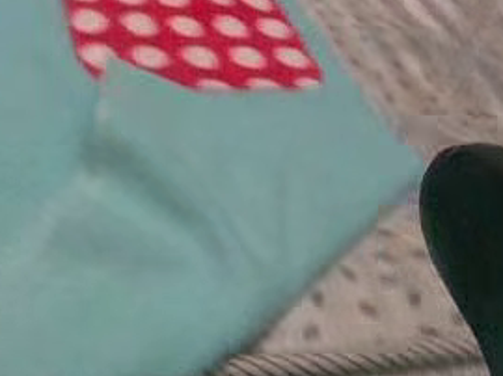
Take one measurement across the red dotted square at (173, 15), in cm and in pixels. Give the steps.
Actual span ≈ 13.8 cm
Edges: (64, 3), (297, 30)
Apparent span = √((297 - 64)² + (30 - 3)²) = 235 px
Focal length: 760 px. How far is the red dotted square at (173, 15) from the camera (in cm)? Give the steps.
Depth = focal length · actual span / apparent span = 760 · 13.8 / 235 = 44.6 cm
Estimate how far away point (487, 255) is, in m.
0.09
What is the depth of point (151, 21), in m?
0.42
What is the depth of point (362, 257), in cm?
30.8
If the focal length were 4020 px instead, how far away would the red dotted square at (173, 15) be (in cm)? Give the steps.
Depth = focal length · actual span / apparent span = 4020 · 13.8 / 235 = 236.1 cm
